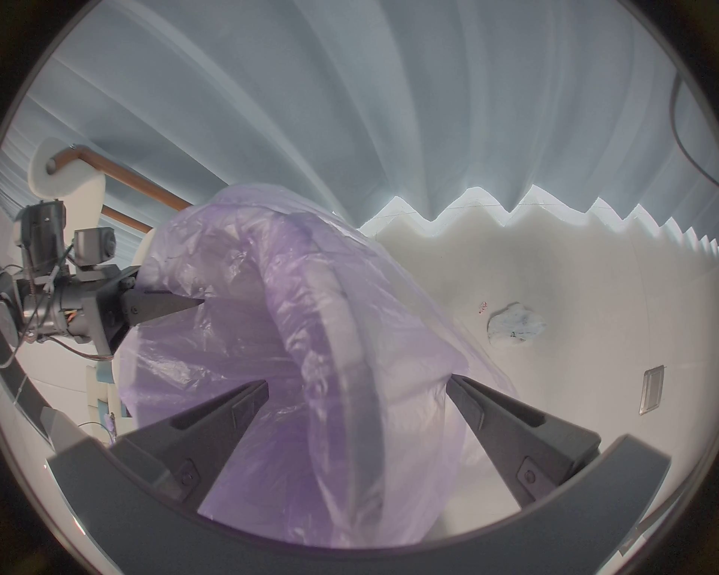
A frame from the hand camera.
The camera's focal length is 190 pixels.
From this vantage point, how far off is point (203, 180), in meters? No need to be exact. 0.33
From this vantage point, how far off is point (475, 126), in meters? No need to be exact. 0.28
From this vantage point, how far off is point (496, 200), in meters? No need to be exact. 0.42
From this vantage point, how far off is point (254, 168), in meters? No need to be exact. 0.36
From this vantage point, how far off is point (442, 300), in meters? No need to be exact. 0.45
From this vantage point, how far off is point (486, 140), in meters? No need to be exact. 0.30
